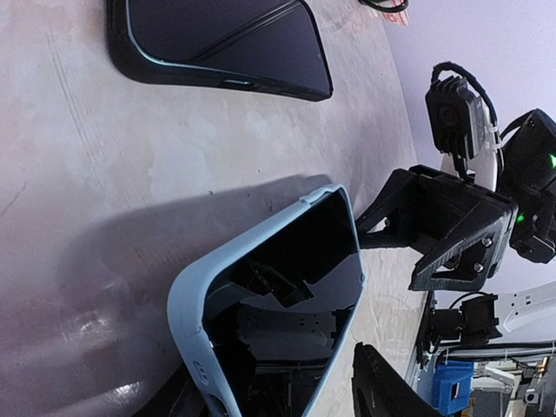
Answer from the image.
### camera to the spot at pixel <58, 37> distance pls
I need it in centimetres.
6.2

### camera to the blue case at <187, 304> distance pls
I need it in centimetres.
6.6

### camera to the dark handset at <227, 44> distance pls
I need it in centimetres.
10.8

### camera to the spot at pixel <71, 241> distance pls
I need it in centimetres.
6.6

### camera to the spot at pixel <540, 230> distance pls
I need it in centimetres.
20.4

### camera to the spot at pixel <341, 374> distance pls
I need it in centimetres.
19.1

